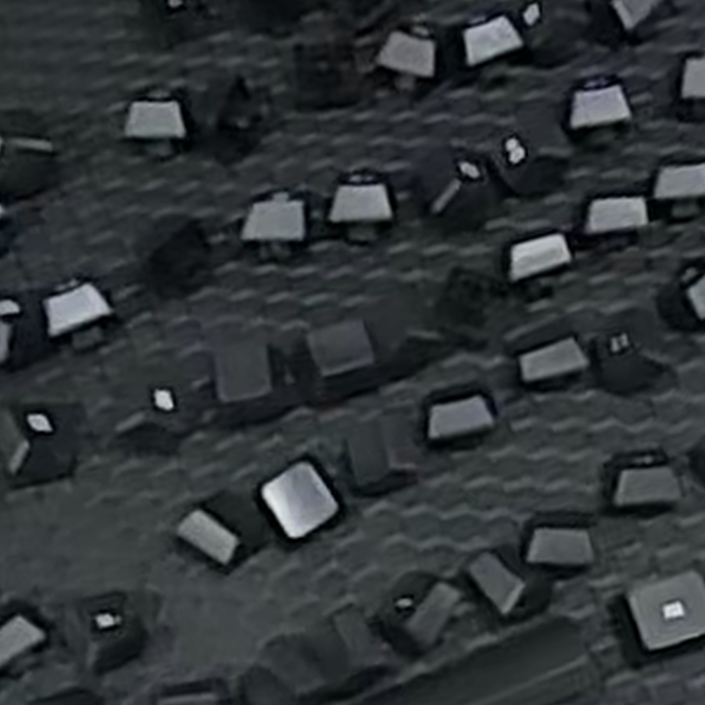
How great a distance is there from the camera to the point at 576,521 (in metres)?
0.384

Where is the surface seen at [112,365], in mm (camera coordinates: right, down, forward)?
(-61, 4, 409)

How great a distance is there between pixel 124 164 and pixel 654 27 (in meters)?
0.149

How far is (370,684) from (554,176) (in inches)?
5.77

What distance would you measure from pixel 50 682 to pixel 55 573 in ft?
0.088

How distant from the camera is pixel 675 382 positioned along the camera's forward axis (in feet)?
1.297

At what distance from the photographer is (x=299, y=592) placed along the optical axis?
382 mm

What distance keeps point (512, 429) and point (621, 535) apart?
0.038 m

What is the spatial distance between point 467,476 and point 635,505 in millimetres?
43

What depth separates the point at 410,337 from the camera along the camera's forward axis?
0.392 metres

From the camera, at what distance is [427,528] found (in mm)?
386

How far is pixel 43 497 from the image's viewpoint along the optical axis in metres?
0.397

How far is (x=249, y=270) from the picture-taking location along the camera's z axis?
0.416m

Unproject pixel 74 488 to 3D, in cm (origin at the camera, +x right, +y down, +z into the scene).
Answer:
(-6.9, 3.4, 39.7)

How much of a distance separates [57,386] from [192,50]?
0.104 metres

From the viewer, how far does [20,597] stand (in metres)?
0.382

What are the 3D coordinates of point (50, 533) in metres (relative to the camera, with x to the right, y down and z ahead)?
(-0.074, 0.044, 0.391)

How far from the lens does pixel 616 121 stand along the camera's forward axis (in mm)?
417
